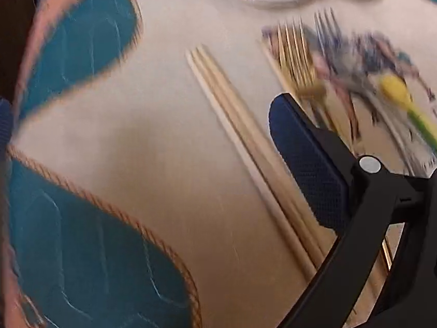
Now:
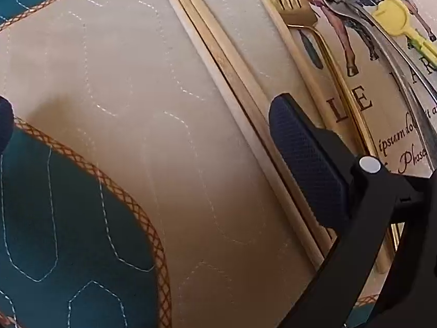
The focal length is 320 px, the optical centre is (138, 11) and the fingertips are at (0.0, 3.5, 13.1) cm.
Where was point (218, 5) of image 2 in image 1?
[241, 84]
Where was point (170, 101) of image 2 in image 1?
[201, 169]
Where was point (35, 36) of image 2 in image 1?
[83, 113]
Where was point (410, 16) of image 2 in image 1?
[411, 81]
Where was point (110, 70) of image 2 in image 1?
[149, 144]
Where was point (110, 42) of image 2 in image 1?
[149, 119]
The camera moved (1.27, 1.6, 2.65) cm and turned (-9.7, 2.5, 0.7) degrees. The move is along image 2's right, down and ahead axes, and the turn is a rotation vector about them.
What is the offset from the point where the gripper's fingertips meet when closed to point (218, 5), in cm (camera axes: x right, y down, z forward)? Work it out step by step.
Match in image 1: (241, 84)
Lens distortion: too large to triangulate
Estimated depth ≈ 16.9 cm
Right of the camera ≈ 4.4 cm
Down from the camera ≈ -0.3 cm
From the fingertips = (right, down, depth) − fingertips = (4.4, -0.3, 16.9) − (0.0, 3.5, 13.1) = (4.4, -3.8, 3.8) cm
Between the fingers? no
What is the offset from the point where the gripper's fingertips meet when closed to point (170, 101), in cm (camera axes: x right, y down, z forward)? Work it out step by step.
Match in image 1: (201, 169)
Lens distortion: too large to triangulate
Estimated depth ≈ 13.2 cm
Right of the camera = (x − centre x) × depth / focal length = (170 − 138) × 13.2 / 320 = 1.3 cm
Down from the camera = (y − centre y) × depth / focal length = (101 − 11) × 13.2 / 320 = 3.7 cm
From the fingertips = (right, down, depth) − fingertips = (1.3, 3.7, 13.2) − (0.0, 3.5, 13.1) = (1.3, 0.2, 0.1) cm
Between the fingers? yes
